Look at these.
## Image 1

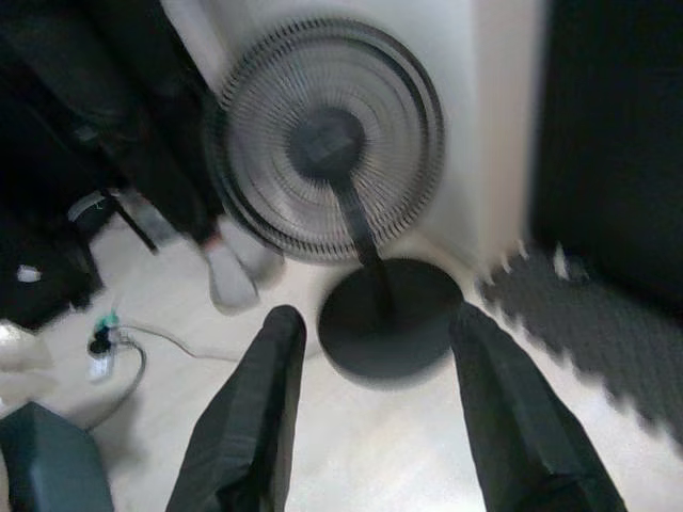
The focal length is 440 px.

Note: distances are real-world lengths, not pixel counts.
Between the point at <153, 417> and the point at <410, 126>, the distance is 33.2 inches.
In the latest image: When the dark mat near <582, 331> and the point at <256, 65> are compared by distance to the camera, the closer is the point at <256, 65>.
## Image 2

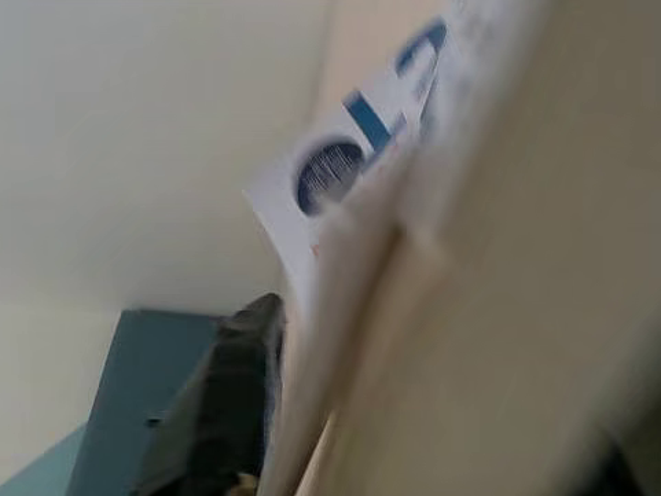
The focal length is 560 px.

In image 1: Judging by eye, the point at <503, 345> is 3.3 inches from the camera.
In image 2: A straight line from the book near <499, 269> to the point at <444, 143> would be 0.9 inches long.
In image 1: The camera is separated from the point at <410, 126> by 25.6 inches.
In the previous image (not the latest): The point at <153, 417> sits 38.8 inches from the camera.
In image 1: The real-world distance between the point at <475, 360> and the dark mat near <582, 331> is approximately 33.9 inches.
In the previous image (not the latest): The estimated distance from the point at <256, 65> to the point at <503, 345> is 23.6 inches.
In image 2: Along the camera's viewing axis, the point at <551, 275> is 3.4 inches out.
